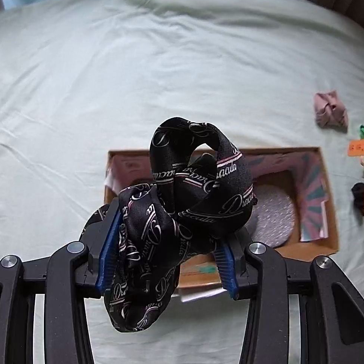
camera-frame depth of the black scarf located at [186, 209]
It's about 0.093 m away.
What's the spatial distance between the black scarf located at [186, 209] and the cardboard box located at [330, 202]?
approx 0.295 m
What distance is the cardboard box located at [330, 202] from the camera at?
0.290 m.
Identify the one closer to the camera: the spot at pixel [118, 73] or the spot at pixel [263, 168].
Going with the spot at pixel [263, 168].
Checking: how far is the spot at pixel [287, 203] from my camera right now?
The camera is 0.369 m from the spot at pixel [287, 203].
